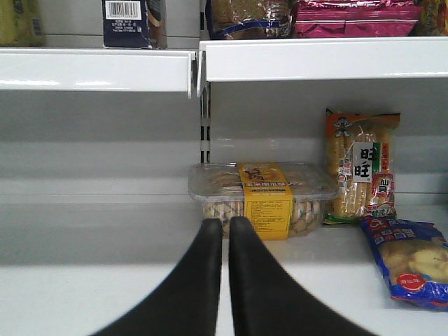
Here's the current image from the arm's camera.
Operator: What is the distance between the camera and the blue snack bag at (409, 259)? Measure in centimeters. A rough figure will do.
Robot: about 46 centimeters
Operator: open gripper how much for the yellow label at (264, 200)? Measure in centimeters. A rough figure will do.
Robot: about 7 centimeters
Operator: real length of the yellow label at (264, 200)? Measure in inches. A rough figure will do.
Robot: about 5 inches
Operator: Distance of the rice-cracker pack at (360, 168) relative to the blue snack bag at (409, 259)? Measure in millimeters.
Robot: about 185 millimeters
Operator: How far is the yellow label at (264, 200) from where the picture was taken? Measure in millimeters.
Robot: about 519 millimeters
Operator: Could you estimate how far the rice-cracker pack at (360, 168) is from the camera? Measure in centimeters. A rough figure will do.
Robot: about 60 centimeters
